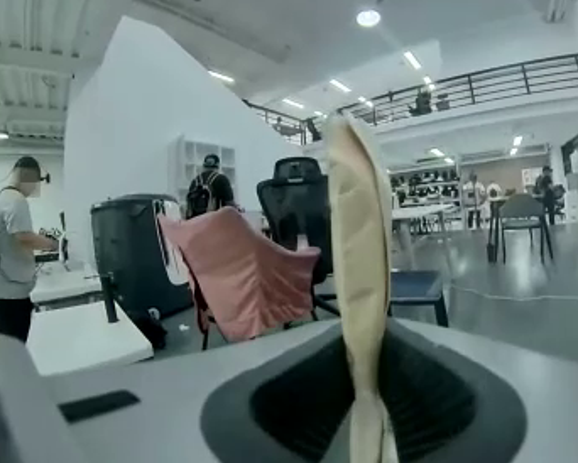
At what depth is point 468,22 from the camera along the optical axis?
3.581 m

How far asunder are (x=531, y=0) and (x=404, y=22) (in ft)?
9.844

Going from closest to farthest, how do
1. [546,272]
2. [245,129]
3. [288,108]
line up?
[546,272], [245,129], [288,108]

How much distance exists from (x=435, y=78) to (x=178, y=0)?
21.132ft

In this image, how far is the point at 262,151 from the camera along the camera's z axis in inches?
181.19

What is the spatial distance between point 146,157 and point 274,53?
5346mm

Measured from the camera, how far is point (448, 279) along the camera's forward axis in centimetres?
212.6

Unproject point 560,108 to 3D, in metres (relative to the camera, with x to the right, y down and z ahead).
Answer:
(4.943, -2.244, 2.628)

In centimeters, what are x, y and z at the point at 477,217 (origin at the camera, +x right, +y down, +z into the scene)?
(400.5, -21.5, 448.3)

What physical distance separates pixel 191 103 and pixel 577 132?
773.3cm

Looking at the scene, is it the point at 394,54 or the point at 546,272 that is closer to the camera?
the point at 546,272

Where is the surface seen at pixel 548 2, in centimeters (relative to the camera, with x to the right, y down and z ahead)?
(486.8, -466.3, 206.3)

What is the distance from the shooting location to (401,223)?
1396 mm

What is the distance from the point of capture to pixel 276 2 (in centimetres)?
455.7

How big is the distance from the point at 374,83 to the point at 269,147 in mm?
3857

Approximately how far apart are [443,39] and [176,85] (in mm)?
5754

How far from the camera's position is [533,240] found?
8.382 feet

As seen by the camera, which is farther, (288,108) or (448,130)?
(288,108)

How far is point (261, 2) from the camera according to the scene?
4596 millimetres

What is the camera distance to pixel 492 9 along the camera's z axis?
302.1 cm

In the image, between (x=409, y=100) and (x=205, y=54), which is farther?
(x=205, y=54)

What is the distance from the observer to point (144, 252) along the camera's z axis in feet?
6.906

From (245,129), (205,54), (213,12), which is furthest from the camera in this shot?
(205,54)
